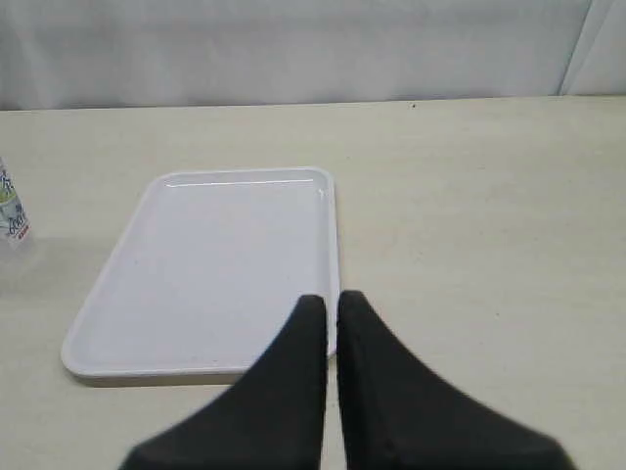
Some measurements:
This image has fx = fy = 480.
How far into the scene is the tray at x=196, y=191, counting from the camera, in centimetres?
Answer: 52.8 centimetres
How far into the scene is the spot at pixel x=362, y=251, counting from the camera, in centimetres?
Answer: 43.6 centimetres
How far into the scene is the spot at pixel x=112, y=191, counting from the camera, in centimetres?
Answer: 53.6 centimetres
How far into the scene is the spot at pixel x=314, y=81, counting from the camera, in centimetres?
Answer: 71.3 centimetres
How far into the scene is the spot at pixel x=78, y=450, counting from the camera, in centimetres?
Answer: 29.3 centimetres
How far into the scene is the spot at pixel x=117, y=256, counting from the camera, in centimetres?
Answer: 43.3 centimetres
